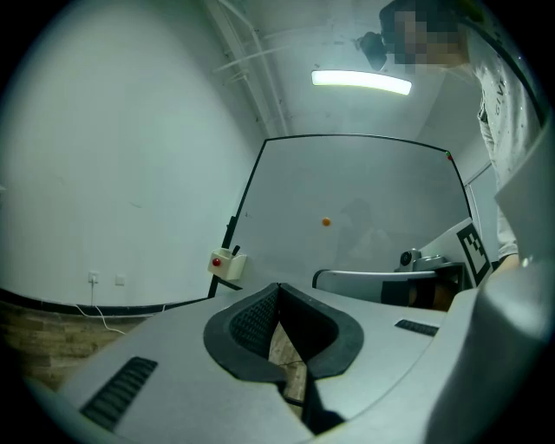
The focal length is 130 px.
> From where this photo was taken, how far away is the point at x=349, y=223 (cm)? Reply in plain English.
Measured from the camera, the point at x=349, y=223 is 51.8 centimetres away.
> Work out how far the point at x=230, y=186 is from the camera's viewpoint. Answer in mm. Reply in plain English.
The z-distance from the camera to the point at x=230, y=186 is 2219 millimetres.
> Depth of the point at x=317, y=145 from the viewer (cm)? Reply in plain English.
The point at x=317, y=145 lies at roughly 71.5 centimetres from the camera.
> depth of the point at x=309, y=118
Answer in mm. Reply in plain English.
Looking through the camera, the point at x=309, y=118 is about 2389 millimetres away.
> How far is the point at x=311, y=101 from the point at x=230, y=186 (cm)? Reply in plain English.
Measured point to point, the point at x=311, y=101 and the point at x=230, y=186 are 232.9 centimetres apart.
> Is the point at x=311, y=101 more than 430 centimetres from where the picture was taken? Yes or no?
No
